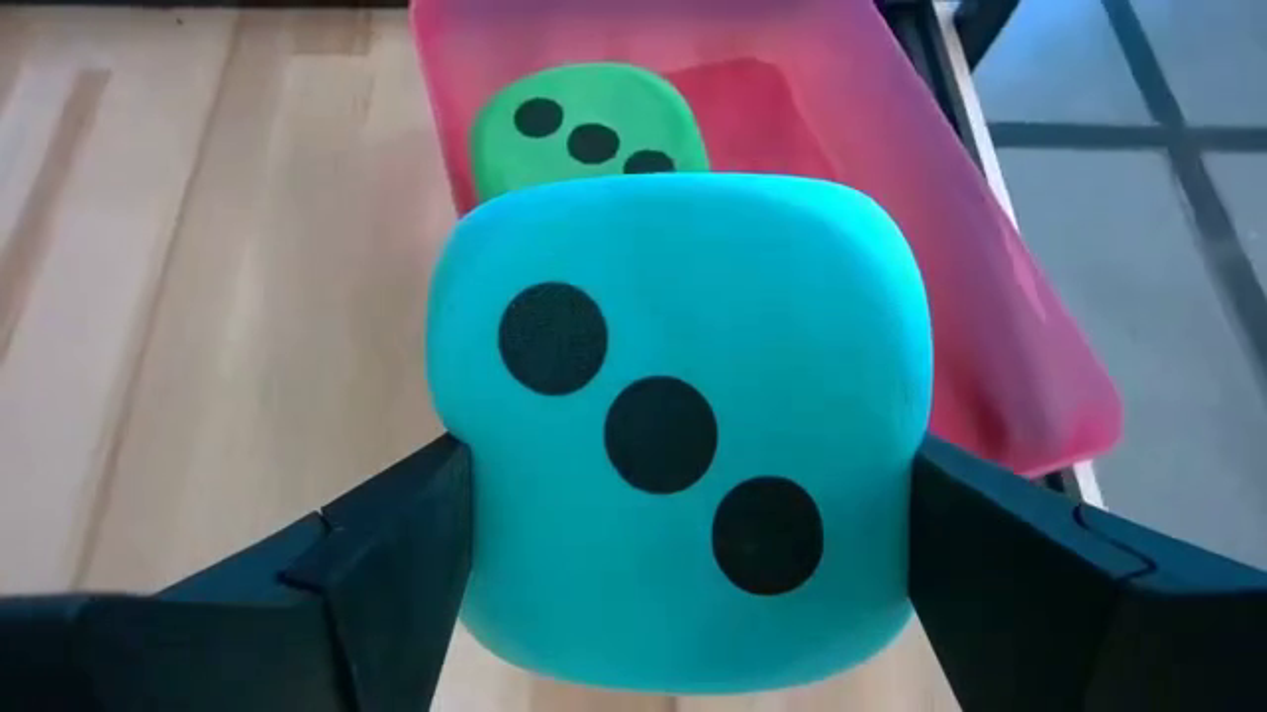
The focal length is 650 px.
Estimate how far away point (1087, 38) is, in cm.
154.1
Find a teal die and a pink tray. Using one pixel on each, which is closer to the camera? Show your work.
Teal die: at (678, 420), depth ≈ 9.3 cm
Pink tray: at (931, 238), depth ≈ 27.0 cm
Depths: 9.3 < 27.0
Closer: teal die
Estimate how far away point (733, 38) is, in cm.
33.6
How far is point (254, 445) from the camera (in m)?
0.253
